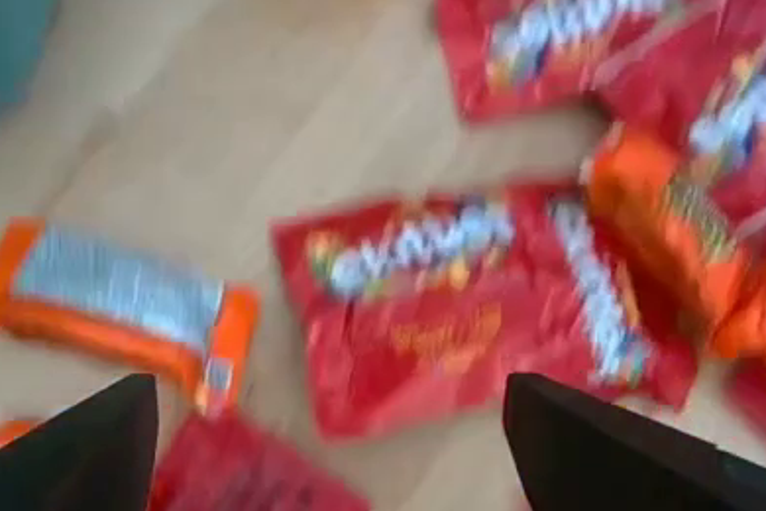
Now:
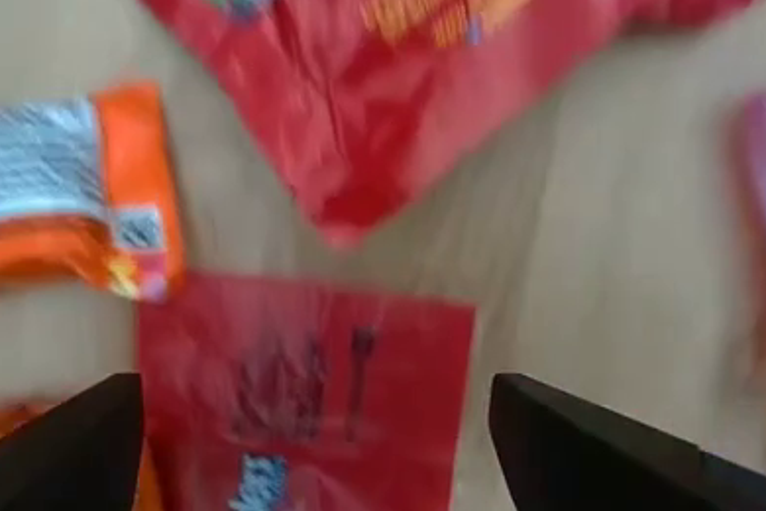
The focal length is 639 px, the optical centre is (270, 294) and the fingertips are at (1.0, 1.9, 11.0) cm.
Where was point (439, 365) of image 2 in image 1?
out of view
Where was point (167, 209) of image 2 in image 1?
[237, 369]
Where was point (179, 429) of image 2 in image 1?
[181, 493]
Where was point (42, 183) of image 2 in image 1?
[183, 321]
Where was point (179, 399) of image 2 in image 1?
[190, 475]
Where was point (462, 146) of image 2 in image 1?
[407, 418]
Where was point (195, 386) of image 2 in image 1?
[204, 473]
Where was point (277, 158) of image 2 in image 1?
[316, 376]
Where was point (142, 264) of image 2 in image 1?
[212, 394]
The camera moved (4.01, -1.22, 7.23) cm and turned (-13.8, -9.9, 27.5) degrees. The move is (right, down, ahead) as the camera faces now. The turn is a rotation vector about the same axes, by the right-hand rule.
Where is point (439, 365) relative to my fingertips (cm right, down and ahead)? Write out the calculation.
Same point in image 1: out of view, so can't triangulate
Depth by eye ≈ 11.5 cm
Right of the camera = (x - centre x) · depth / focal length = (439 - 270) · 11.5 / 639 = 3.0 cm
Down from the camera = (y - centre y) · depth / focal length = (365 - 294) · 11.5 / 639 = 1.3 cm
From the fingertips = (right, down, depth) - fingertips = (3.0, 1.3, 11.5) - (1.0, 1.9, 11.0) = (2.0, -0.6, 0.5) cm
Would closing now pinch that exact spot? maybe
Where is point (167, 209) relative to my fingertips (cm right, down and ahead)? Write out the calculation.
Same point in image 1: (237, 369)
Lens distortion: small
With the camera's turn undone = (237, 369) rotated by (13.8, 9.9, -27.5) degrees = (346, 200)
Disparity in x = 346 - 167 = 179 px
Pixels from centre = 346 - 270 = 76 px
Depth = (focal length · move right - pixels from centre · move ahead) / disparity = (639 · 4.01 - 76 · 7.23) / 179 = (2562.39 - 549.48) / 179 = 2012.91 / 179 = 11.2 cm
Right of the camera = (x - centre x) · depth / focal length = (167 - 270) · 11.2 / 639 = -1.8 cm
Down from the camera = (y - centre y) · depth / focal length = (209 - 294) · 11.2 / 639 = -1.5 cm
From the fingertips = (right, down, depth) - fingertips = (-1.8, -1.5, 11.2) - (1.0, 1.9, 11.0) = (-2.8, -3.4, 0.2) cm
Would closing now pinch that exact spot? no
